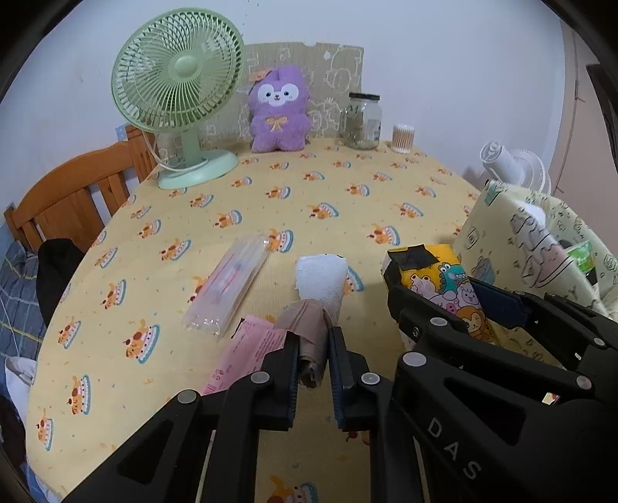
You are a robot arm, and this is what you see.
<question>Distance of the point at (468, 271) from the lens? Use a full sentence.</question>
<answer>The estimated depth of the point at (468, 271) from the camera is 18.6 cm.</answer>
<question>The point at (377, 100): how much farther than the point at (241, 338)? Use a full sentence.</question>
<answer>Relative to the camera, the point at (377, 100) is deeper than the point at (241, 338) by 26.0 cm.</answer>
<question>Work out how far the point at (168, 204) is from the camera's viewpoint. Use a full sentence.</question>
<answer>In camera coordinates, the point at (168, 204) has a depth of 31.3 cm.</answer>
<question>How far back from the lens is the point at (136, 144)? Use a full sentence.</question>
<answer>From the viewpoint of this photo, the point at (136, 144) is 42.6 cm away.</answer>
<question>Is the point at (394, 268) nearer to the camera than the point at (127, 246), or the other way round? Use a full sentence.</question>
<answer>Comparing the point at (127, 246) with the point at (394, 268), the nearer to the camera is the point at (394, 268).</answer>
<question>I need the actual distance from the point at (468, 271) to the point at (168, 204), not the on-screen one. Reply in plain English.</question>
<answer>Straight-line distance, the point at (468, 271) to the point at (168, 204): 40.3 cm.</answer>
